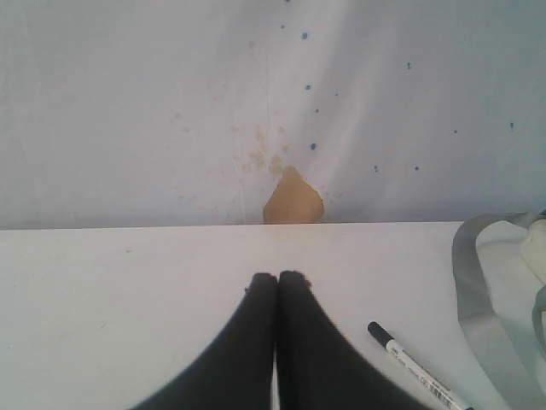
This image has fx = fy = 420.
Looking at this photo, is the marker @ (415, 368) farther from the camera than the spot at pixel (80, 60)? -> No
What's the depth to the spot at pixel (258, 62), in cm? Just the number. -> 69.6
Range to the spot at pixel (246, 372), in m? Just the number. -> 0.069
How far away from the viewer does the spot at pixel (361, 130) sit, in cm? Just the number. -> 73.9
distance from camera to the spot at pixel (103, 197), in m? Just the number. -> 0.788
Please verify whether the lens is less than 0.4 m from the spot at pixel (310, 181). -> No
